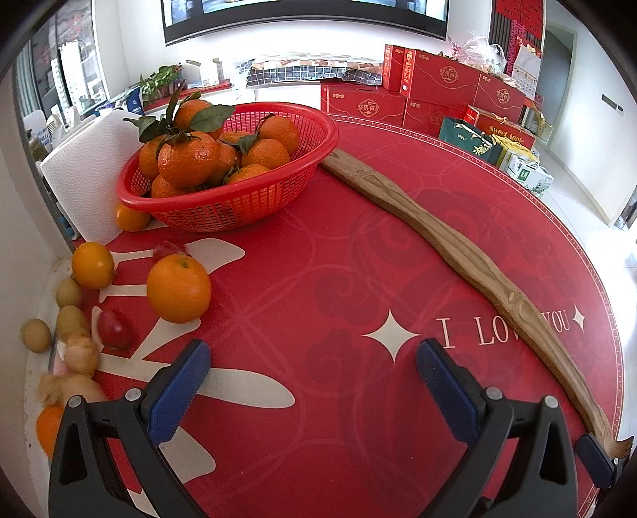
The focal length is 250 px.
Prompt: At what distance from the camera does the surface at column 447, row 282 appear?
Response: 13.4 cm

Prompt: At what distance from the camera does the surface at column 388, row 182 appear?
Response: 17.9 cm

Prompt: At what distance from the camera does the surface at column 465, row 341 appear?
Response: 11.2 cm

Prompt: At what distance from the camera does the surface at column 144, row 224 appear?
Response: 15.7 cm

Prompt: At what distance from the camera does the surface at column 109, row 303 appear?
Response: 12.4 cm

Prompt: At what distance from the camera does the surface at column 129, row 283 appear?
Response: 13.4 cm

